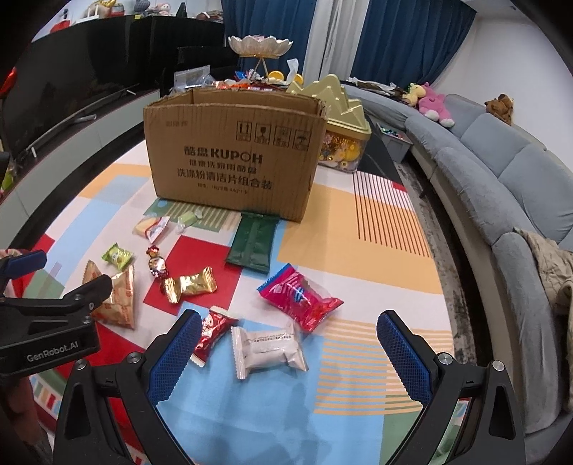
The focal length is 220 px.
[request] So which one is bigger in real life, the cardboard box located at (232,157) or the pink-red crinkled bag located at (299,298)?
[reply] The cardboard box.
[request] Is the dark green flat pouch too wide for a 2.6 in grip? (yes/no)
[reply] No.
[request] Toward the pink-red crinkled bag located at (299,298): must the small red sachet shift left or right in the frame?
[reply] Right.
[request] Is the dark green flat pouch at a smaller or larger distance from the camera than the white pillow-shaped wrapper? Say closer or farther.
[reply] Farther.
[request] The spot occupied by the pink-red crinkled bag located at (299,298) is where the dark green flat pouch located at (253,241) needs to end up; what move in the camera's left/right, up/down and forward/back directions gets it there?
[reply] 2.1 in right, 2.1 in down, 2.6 in back.
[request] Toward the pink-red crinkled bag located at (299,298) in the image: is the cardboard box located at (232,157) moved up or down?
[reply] Down.
